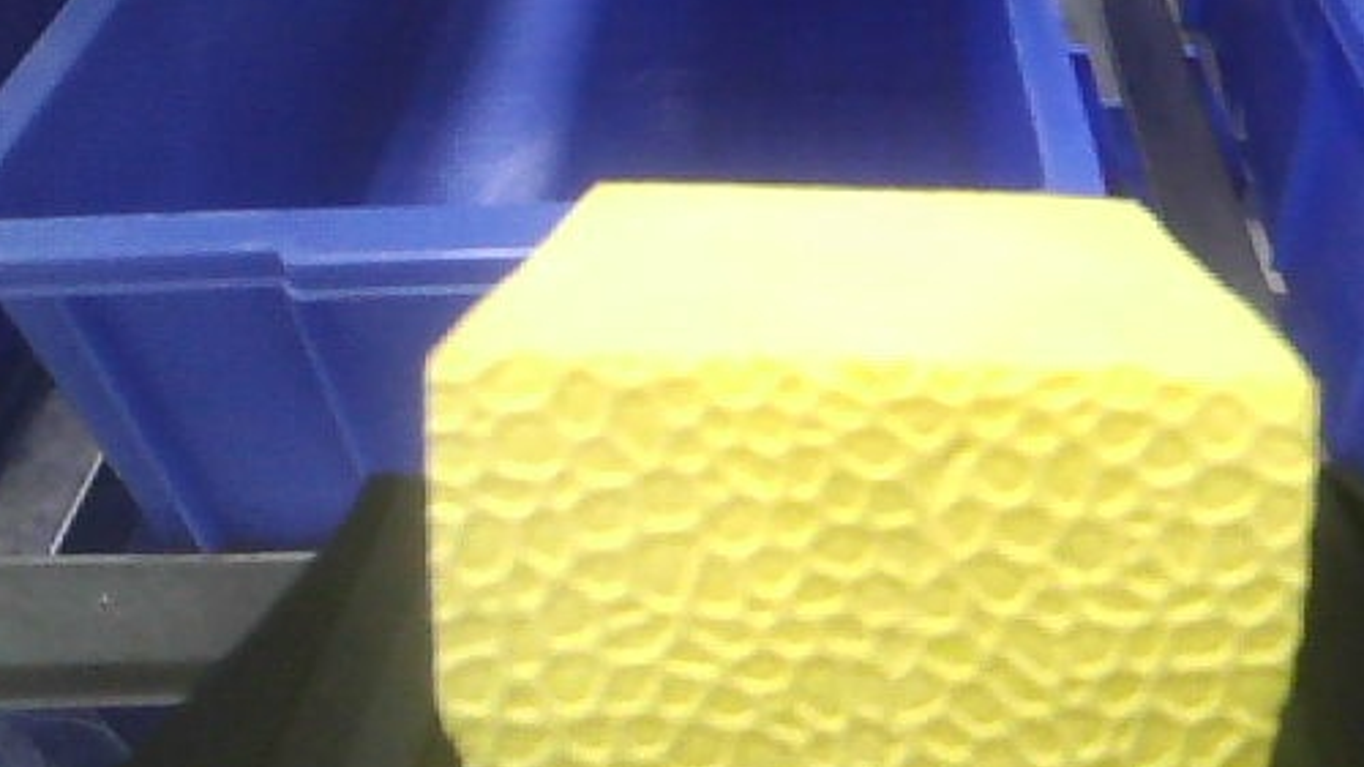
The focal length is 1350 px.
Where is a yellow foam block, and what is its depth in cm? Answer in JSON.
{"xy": [868, 525], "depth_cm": 8.1}
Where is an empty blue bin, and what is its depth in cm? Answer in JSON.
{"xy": [617, 47], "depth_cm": 76.1}
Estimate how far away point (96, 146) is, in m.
0.47
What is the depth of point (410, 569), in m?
0.10
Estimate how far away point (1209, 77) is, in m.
0.69
